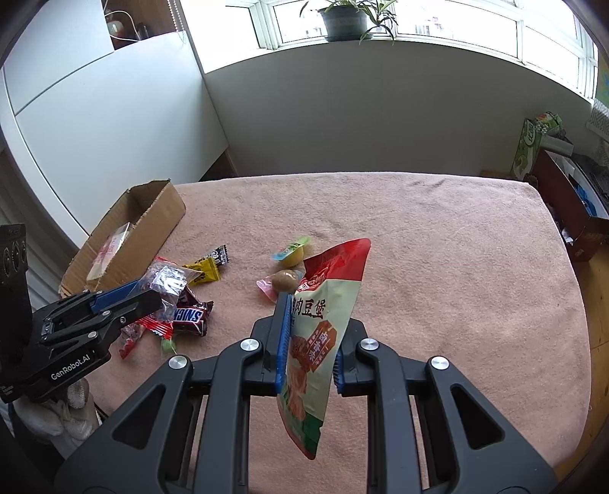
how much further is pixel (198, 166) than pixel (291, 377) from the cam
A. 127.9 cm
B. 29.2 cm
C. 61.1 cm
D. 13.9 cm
C
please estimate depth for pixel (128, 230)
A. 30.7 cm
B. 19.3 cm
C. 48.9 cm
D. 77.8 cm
A
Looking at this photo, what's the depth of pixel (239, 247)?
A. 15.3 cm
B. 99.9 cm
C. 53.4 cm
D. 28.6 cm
D
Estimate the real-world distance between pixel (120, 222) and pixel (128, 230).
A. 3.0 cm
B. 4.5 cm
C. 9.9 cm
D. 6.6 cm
C
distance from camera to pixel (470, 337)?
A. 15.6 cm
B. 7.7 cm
A
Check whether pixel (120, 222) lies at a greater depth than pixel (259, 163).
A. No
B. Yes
A
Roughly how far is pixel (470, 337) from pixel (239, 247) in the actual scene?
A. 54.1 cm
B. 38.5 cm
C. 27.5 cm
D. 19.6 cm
C
